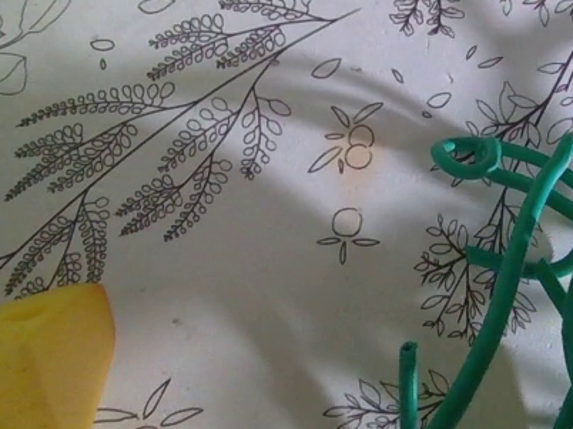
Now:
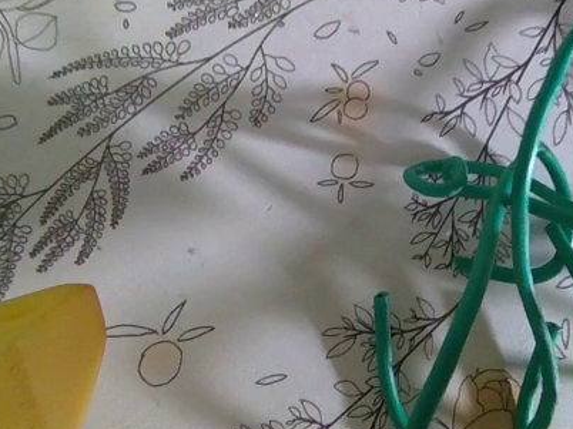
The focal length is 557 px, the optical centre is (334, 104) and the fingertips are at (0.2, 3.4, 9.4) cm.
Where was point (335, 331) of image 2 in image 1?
[338, 411]
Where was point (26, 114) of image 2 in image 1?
out of view
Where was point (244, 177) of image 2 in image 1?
[235, 236]
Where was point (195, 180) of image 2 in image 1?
[181, 240]
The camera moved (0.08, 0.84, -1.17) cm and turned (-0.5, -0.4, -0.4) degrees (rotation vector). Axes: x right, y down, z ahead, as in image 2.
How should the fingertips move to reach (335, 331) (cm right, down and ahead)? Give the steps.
Match in image 1: (338, 411)
Lens distortion: small
Corrected for the turn = (338, 411) rotated by (0.5, 0.4, 0.4) degrees = (340, 405)
Disparity in y = 405 − 331 = 74 px
Pixels from centre = 405 − 104 = 301 px
Depth = (focal length × move down − pixels from centre × move ahead) / disparity = (557 × 0.84 − 301 × (-1.17)) / 74 = (467.88 − (-352.17)) / 74 = 820.05 / 74 = 11.1 cm
Right of the camera = (x − centre x) × depth / focal length = (335 − 334) × 11.1 / 557 = 0.0 cm
Down from the camera = (y − centre y) × depth / focal length = (331 − 104) × 11.1 / 557 = 4.5 cm
From the fingertips = (right, down, depth) − fingertips = (0.0, 4.5, 11.1) − (0.2, 3.4, 9.4) = (-0.2, 1.1, 1.7) cm
Between the fingers? maybe
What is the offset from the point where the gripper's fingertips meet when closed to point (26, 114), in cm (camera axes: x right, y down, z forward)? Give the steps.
Match in image 1: out of view, so can't triangulate
Depth ≈ 11.4 cm
Right of the camera = (x − centre x) × depth / focal length = (26 − 334) × 11.4 / 557 = -6.3 cm
Down from the camera = (y − centre y) × depth / focal length = (114 − 104) × 11.4 / 557 = 0.2 cm
From the fingertips = (right, down, depth) − fingertips = (-6.3, 0.2, 11.4) − (0.2, 3.4, 9.4) = (-6.5, -3.2, 2.0) cm
Between the fingers? no
